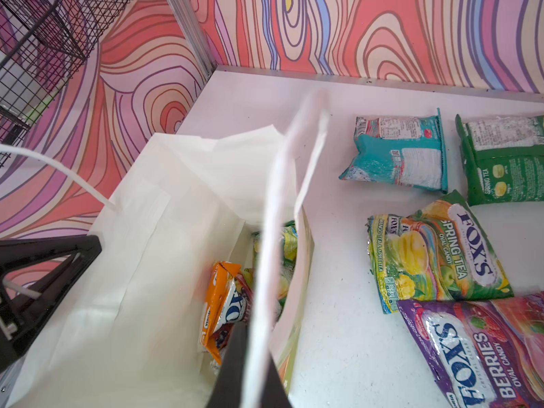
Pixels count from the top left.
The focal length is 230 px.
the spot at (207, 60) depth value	0.649 m
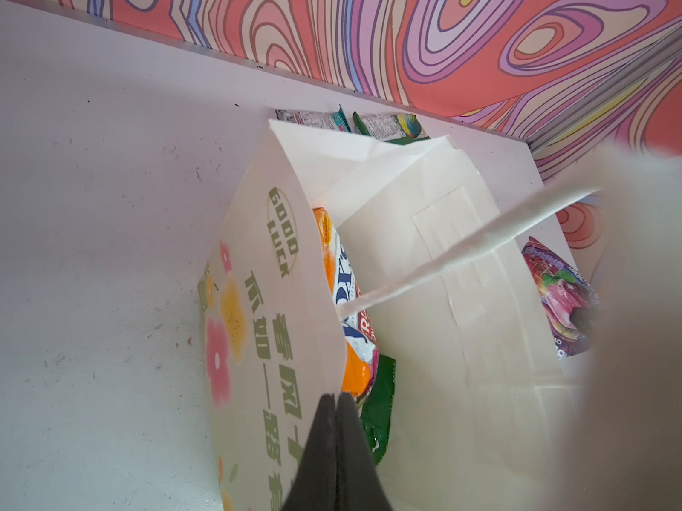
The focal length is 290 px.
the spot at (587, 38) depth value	0.583 m
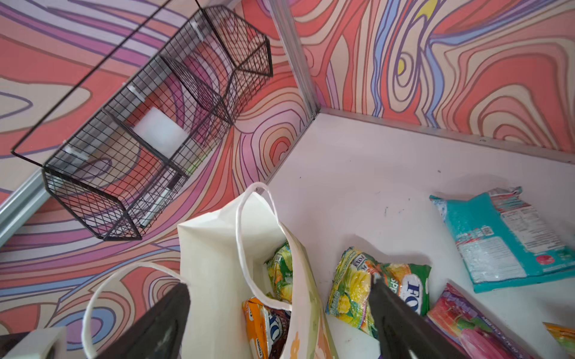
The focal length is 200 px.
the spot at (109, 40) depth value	0.326 m
